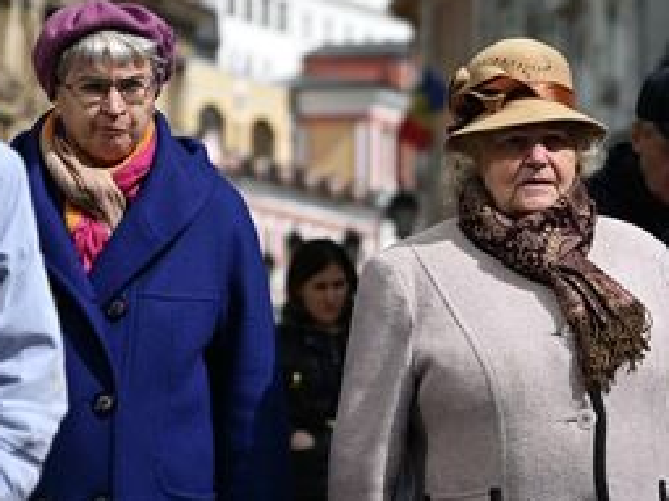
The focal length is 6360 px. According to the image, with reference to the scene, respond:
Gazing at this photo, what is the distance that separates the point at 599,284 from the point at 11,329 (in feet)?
6.07

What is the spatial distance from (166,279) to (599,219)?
0.85 metres

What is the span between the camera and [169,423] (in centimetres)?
1209

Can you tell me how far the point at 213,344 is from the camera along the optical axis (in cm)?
1235

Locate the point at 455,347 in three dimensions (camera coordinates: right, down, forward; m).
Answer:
(0.22, 0.18, 11.83)

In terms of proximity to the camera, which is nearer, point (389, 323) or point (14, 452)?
point (14, 452)

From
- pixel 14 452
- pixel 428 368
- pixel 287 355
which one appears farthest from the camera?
pixel 287 355

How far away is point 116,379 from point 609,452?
3.22 ft

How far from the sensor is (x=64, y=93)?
12.4 meters

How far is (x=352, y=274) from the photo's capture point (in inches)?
841

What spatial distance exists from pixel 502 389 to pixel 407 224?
61214mm

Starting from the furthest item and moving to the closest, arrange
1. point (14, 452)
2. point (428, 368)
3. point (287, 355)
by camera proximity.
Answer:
point (287, 355)
point (428, 368)
point (14, 452)

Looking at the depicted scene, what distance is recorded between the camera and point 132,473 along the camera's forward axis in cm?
1197

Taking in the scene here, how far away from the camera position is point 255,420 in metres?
12.2

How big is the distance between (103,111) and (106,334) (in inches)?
18.9

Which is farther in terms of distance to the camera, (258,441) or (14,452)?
(258,441)

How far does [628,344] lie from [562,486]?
0.29 metres

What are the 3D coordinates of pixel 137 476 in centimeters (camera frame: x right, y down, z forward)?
(-37, 43, 1199)

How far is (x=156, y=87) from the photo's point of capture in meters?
12.4

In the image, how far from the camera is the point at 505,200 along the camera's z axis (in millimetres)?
12050

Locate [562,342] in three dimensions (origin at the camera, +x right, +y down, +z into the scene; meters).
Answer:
(0.42, 0.17, 11.77)

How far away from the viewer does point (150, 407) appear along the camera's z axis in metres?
12.1

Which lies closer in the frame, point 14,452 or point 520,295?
point 14,452
